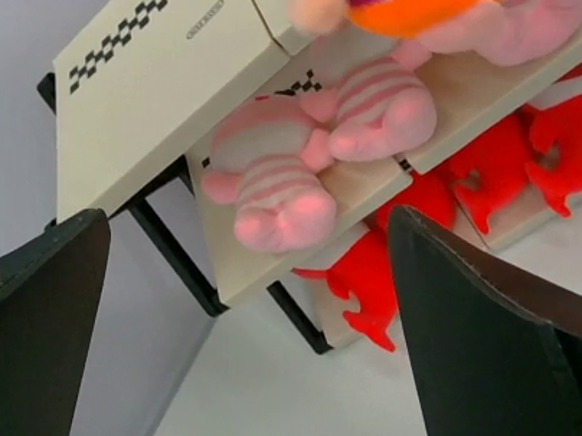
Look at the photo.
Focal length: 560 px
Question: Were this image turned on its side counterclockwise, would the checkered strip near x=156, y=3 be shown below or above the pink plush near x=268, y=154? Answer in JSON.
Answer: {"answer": "below"}

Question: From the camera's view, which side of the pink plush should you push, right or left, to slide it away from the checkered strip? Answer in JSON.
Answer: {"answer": "left"}

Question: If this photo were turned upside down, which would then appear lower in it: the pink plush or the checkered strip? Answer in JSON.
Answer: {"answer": "the checkered strip"}

